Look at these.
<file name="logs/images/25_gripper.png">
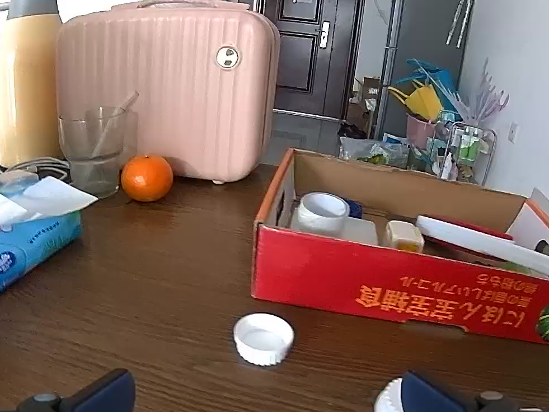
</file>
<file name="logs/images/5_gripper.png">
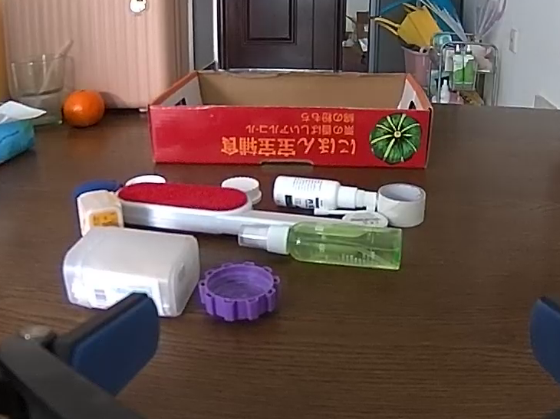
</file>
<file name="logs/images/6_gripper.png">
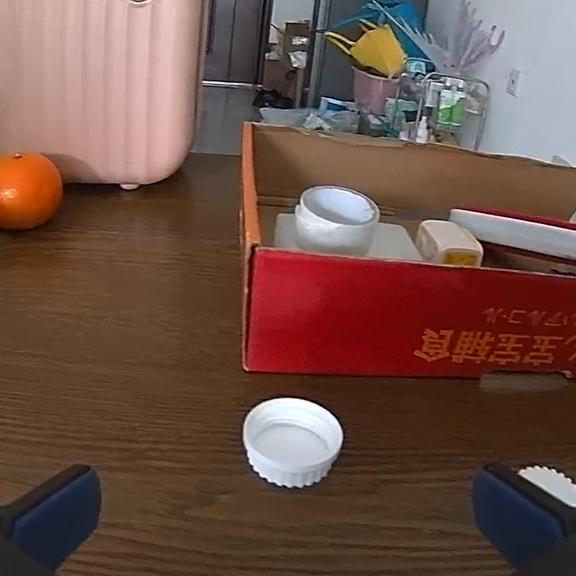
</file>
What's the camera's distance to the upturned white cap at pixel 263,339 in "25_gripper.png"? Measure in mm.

approx. 306 millimetres

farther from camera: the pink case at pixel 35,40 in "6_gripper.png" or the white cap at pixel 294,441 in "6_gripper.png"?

the pink case

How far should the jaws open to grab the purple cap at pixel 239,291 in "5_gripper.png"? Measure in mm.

approx. 57 millimetres

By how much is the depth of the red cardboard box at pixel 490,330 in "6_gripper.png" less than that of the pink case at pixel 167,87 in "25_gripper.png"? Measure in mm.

197 millimetres

